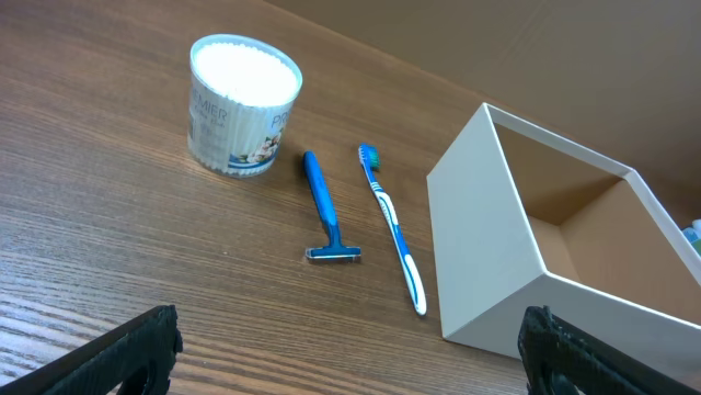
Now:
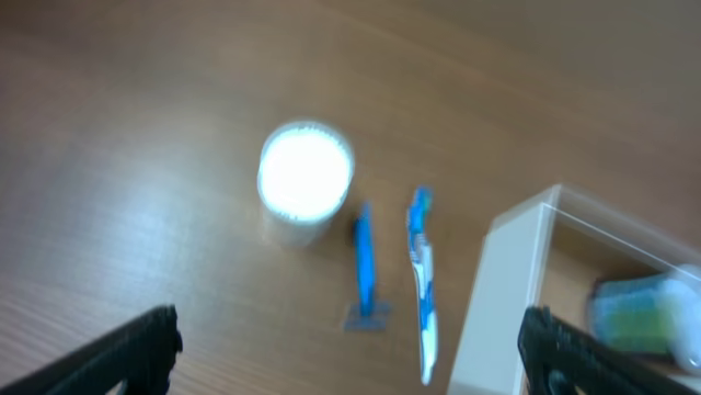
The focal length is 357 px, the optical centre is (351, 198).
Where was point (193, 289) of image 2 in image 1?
[90, 218]
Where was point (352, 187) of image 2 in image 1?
[294, 128]
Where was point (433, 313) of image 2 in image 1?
[406, 244]
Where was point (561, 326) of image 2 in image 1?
on the gripper
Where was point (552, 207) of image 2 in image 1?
[500, 119]
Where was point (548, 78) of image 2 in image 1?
[451, 72]
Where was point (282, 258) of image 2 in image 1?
[219, 187]
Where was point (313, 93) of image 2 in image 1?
hidden
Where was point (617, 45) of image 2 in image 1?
[493, 59]
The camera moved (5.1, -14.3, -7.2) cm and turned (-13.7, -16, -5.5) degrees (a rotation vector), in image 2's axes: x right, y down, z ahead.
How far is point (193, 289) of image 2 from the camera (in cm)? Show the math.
In image 1: (90, 218)
Lens distortion: small
With the camera's turn undone = (90, 218) rotated by (13.7, 16, 5.5) degrees = (220, 117)
Parallax in y = 117 - 289 = -172 px
Pixels from centre = 117 - 198 = -81 px
Depth = (focal length * move down - pixels from centre * move ahead) / parallax = (357 * (-14.3) - (-81) * (-7.2)) / (-172) = (-5105.1 - 583.2) / (-172) = -5688.3 / (-172) = 33.1 cm
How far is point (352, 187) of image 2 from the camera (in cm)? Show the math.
In image 1: (294, 128)
Lens distortion: small
With the camera's turn undone = (294, 128) rotated by (13.7, 16, 5.5) degrees = (406, 32)
Parallax in y = 32 - 187 = -155 px
Pixels from centre = 32 - 198 = -166 px
Depth = (focal length * move down - pixels from centre * move ahead) / parallax = (357 * (-14.3) - (-166) * (-7.2)) / (-155) = (-5105.1 - 1195.2) / (-155) = -6300.3 / (-155) = 40.6 cm
